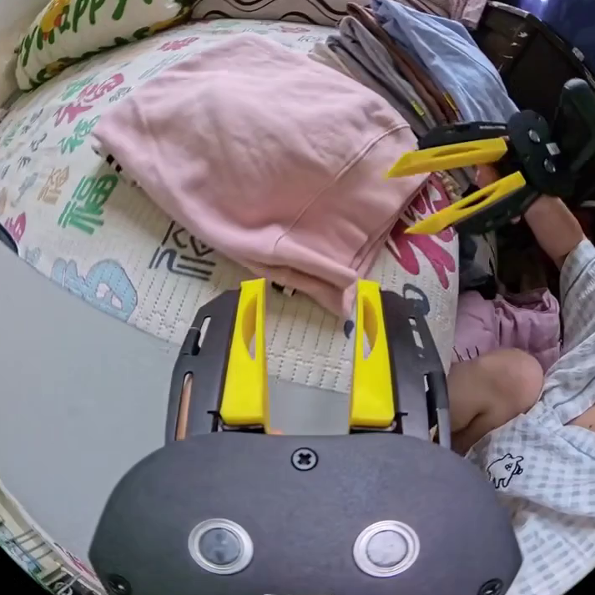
Q: What's the additional depth of the spot at 494,238 compared with the spot at 327,401?
A: 43.8 cm
Q: what is distance of the spot at 126,312 to the camera
A: 17.0 cm
Q: I'd like the distance from the camera to the spot at 488,102.
A: 21.4 cm
Q: how far apart the spot at 488,102 and the spot at 479,116
A: 5.8 cm
Q: Is the spot at 337,313 or the spot at 443,235 the nearer one?
A: the spot at 337,313
